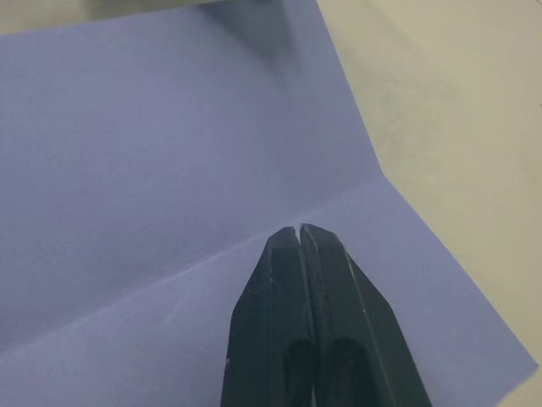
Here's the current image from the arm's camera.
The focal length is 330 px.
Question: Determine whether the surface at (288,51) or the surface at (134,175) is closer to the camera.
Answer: The surface at (134,175)

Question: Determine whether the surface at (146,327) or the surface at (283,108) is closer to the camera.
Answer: The surface at (146,327)

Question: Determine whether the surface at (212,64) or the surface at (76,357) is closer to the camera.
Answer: The surface at (76,357)

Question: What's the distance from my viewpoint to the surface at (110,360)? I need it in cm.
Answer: 8.2 cm

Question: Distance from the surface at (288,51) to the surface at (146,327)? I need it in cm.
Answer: 9.9 cm

